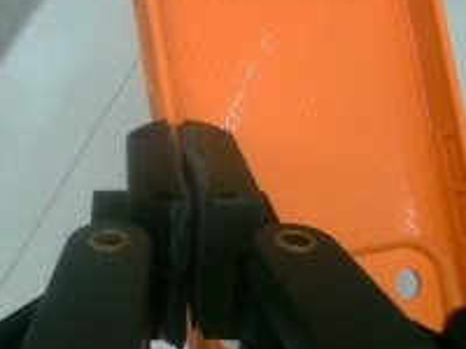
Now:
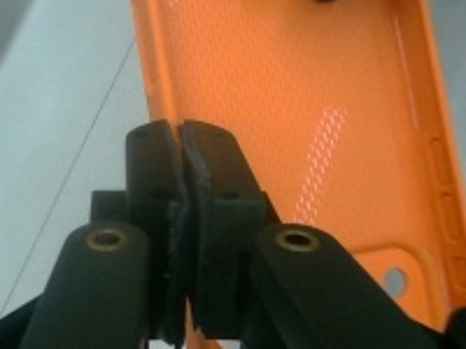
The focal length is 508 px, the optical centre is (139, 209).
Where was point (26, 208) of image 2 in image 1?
[53, 154]
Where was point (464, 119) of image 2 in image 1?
out of view
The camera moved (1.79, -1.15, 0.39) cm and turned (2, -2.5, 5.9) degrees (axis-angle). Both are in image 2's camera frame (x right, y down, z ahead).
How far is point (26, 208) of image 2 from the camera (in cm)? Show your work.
In image 1: (53, 154)
Lens distortion: small
With the camera's turn undone = (53, 154) rotated by (-2, 2.5, -5.9) degrees = (72, 180)
Disparity in x = 72 − 26 = 46 px
Pixels from centre = 72 − 139 = -67 px
Depth = (focal length × move right − pixels from centre × move ahead) ÷ disparity = (508 × 1.79 − (-67) × 0.39) ÷ 46 = (909.32 − (-26.13)) ÷ 46 = 935.45 ÷ 46 = 20.3 cm
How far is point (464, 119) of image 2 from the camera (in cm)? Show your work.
In image 1: out of view, so can't triangulate
Depth ≈ 19.9 cm
